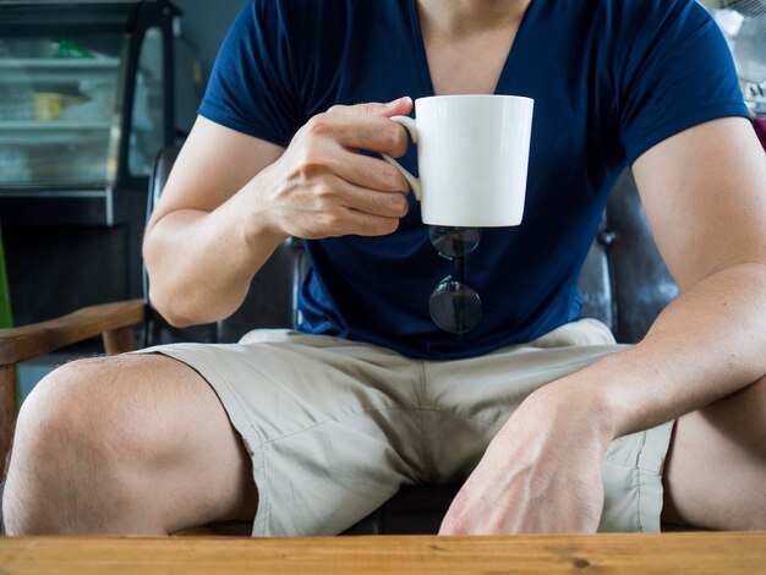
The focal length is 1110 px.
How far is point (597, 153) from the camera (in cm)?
105.3
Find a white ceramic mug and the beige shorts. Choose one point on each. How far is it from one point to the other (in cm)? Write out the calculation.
White ceramic mug: at (470, 158), depth ≈ 79.5 cm
Beige shorts: at (398, 422), depth ≈ 102.3 cm
Offset in the image plane ≈ 22.2 cm
Depth offset = 102.3 - 79.5 = 22.8 cm
Distance = sqrt(offset in the image plane^2 + depth offset^2) = sqrt(22.2^2 + 22.8^2) = 31.8 cm
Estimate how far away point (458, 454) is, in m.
1.02
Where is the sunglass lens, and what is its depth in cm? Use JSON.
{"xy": [454, 306], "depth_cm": 97.1}
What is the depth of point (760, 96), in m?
1.47
